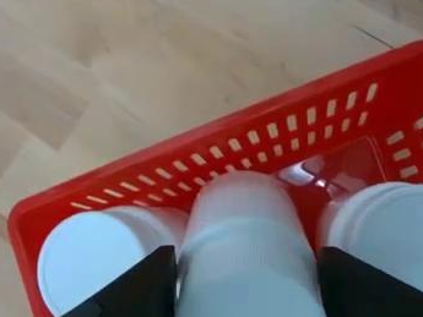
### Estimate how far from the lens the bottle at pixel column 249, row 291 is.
about 86 mm

